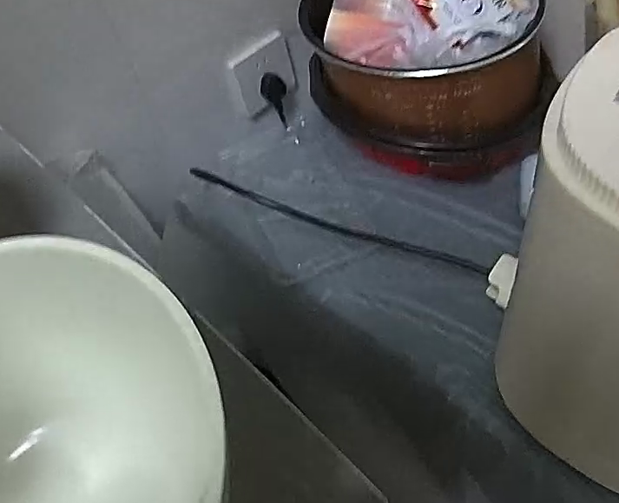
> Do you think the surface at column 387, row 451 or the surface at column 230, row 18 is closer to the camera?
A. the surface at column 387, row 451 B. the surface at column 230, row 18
A
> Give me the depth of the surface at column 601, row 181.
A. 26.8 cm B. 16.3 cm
A
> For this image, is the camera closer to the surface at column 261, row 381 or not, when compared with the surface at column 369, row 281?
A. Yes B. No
A
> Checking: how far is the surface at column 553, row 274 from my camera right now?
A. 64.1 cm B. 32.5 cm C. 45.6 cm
B
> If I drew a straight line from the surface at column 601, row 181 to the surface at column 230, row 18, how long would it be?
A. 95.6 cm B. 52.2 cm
B
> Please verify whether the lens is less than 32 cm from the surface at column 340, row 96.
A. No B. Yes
A
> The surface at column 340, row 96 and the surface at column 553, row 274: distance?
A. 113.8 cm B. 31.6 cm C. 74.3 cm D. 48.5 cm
B
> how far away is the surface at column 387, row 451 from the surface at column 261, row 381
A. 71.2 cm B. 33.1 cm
B
